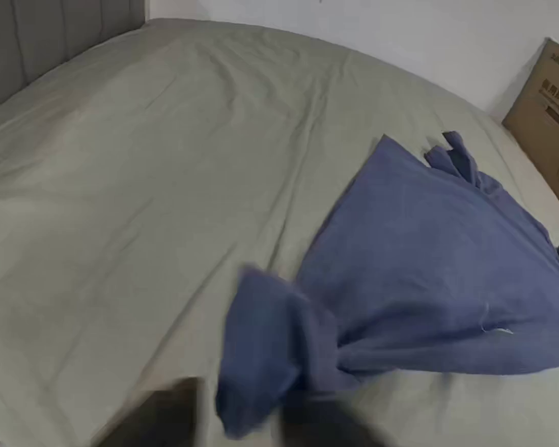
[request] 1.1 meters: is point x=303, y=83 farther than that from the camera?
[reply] No
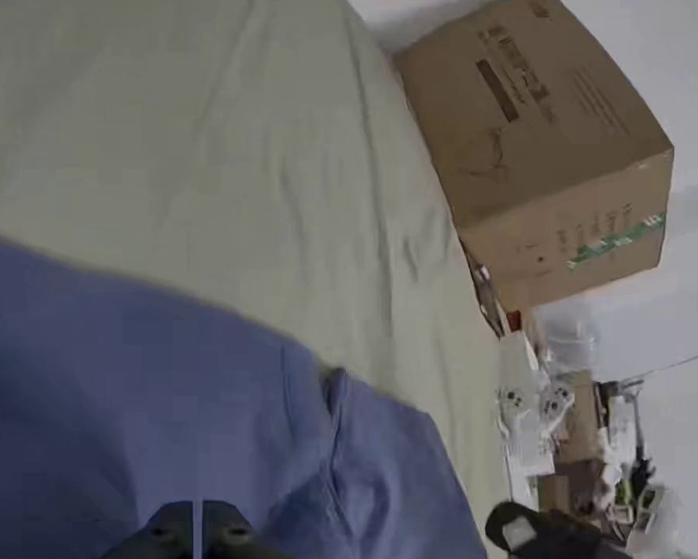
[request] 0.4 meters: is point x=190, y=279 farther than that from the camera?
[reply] No
